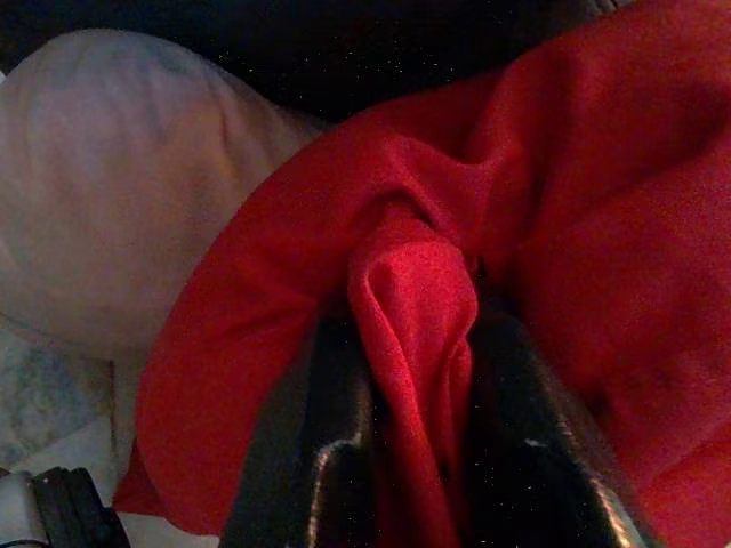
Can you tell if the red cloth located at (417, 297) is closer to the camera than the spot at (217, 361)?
yes
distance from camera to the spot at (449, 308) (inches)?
2.6 inches
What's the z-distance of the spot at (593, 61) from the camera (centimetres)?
8.9 centimetres
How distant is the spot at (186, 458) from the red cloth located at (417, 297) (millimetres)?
76 millimetres
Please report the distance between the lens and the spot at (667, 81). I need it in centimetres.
8.4 centimetres
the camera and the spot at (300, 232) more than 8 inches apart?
no
